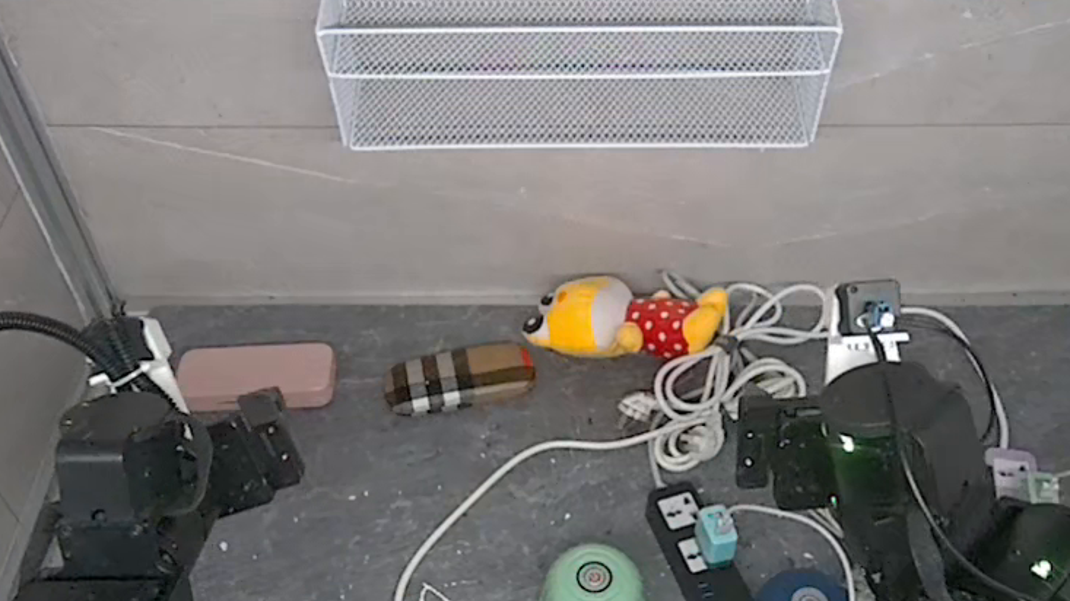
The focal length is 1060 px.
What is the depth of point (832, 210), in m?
1.15
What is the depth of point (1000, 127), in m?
1.09
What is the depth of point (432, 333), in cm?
120.0
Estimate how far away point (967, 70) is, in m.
1.03
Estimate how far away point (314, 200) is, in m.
1.15
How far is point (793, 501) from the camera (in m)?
0.66
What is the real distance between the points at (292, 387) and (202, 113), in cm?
29.4
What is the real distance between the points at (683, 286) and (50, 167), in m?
0.68
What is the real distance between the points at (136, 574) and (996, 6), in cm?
88.9
